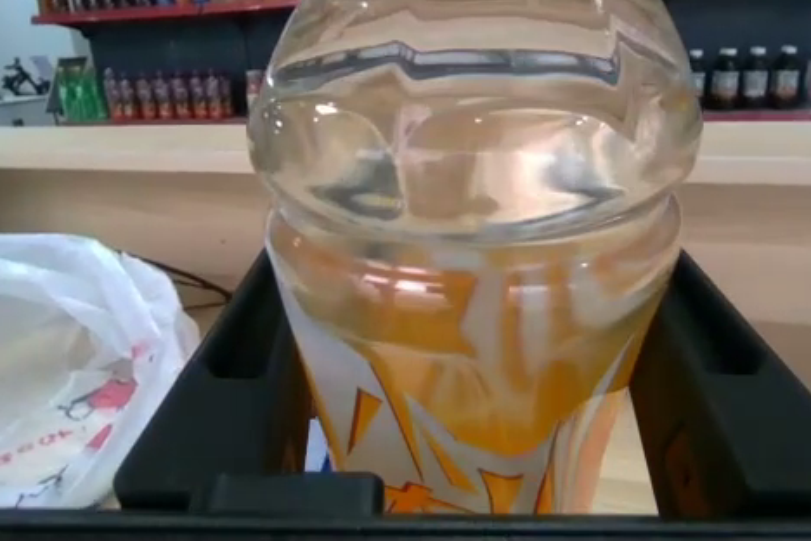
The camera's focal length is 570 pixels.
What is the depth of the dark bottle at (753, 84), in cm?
180.2
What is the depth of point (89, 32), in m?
2.350
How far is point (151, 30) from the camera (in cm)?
227.3
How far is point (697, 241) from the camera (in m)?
0.501
